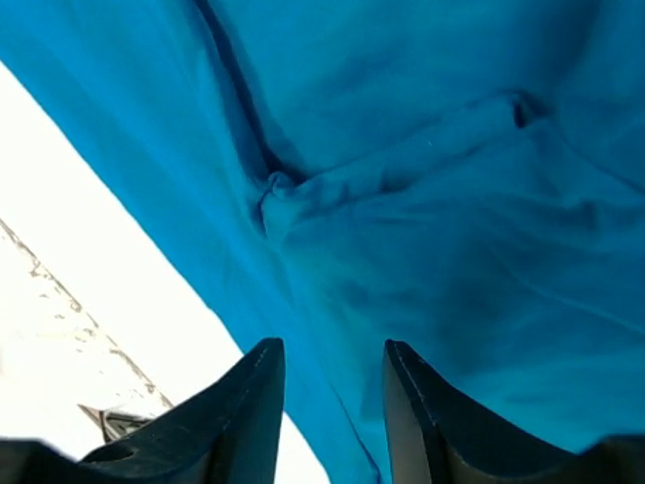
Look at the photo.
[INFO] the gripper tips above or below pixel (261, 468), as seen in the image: above
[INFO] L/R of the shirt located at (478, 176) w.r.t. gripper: right
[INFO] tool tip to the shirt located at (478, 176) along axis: 1.4 centimeters
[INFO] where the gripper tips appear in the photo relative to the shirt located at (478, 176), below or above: below
